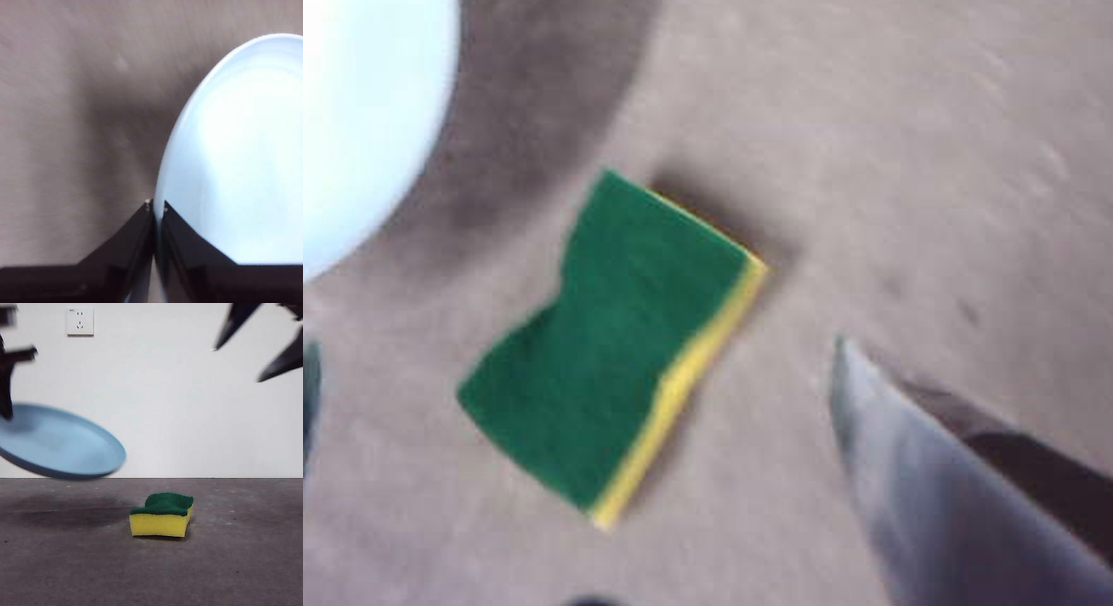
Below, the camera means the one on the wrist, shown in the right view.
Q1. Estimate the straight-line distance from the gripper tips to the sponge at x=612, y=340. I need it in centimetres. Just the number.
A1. 18.2

